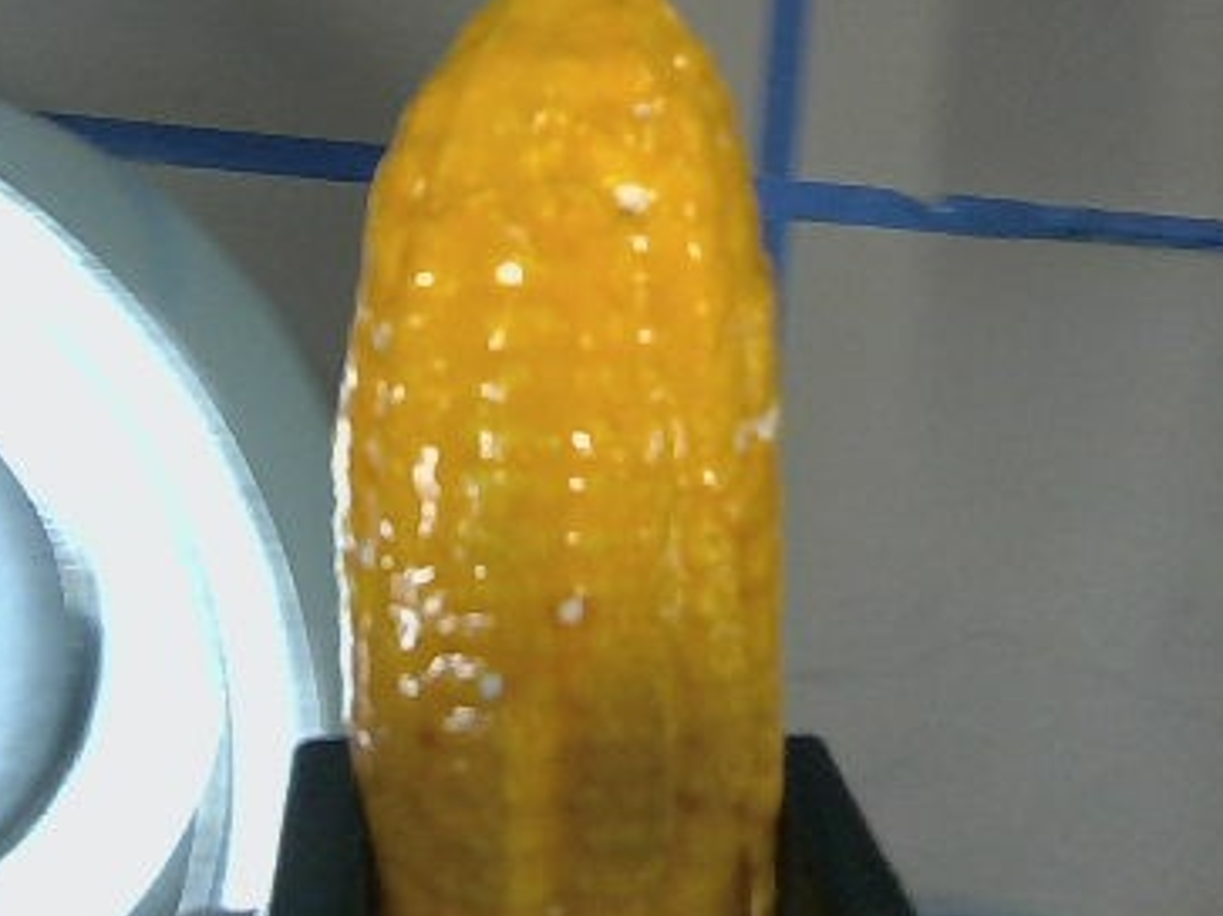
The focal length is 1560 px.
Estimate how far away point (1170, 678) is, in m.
0.387
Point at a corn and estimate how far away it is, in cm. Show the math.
Position in the image: (557, 405)
Edges: (339, 513), (777, 504)
Span in the image = sqrt((777 - 339)^2 + (513 - 504)^2) = 438 px
True span ≈ 4.0 cm
Distance = focal length * true span / span in the image = 1560 * 4.0 / 438 = 14.2 cm
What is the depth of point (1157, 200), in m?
0.385
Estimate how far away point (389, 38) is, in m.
0.381
